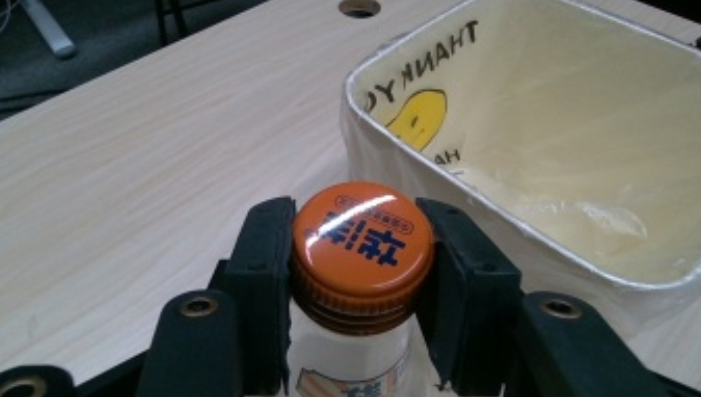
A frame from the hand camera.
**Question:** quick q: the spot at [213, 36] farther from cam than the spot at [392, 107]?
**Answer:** Yes.

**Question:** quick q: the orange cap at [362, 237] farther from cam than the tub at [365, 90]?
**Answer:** No.

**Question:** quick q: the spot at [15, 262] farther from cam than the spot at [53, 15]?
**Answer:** No.

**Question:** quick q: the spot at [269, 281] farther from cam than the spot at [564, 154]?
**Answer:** No.

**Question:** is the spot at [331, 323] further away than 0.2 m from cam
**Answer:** No.

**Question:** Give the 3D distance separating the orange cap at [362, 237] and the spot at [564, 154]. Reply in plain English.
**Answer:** As the crow flies, the orange cap at [362, 237] to the spot at [564, 154] is 0.267 m.

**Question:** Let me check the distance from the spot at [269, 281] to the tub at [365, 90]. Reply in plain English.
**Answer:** The spot at [269, 281] and the tub at [365, 90] are 0.171 m apart.

